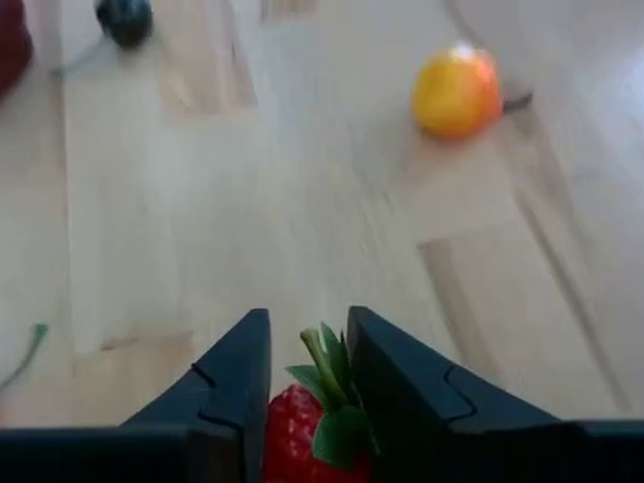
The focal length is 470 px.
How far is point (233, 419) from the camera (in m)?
0.060
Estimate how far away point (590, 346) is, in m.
0.153
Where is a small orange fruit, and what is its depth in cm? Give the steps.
Pixel: (456, 106)
Opposite edges: (446, 51), (462, 137)
Apparent span = √((462 - 446)² + (137 - 51)²) = 87 px
Actual span ≈ 3.2 cm
Distance = focal length · actual span / apparent span = 470 · 3.2 / 87 = 17.3 cm
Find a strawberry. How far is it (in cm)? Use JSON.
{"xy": [320, 442], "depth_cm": 8.6}
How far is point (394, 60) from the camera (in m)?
0.206
